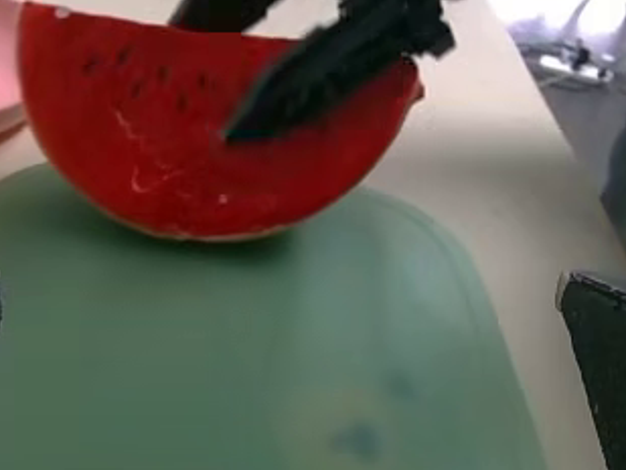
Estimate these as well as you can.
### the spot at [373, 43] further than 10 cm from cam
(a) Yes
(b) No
a

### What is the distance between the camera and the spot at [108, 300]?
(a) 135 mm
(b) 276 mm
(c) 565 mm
b

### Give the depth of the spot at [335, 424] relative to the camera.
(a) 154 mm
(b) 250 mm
b

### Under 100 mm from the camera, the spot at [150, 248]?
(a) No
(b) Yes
a

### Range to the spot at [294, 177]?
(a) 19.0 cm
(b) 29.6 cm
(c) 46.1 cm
b

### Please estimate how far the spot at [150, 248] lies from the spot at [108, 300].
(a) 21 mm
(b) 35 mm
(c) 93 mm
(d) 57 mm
b

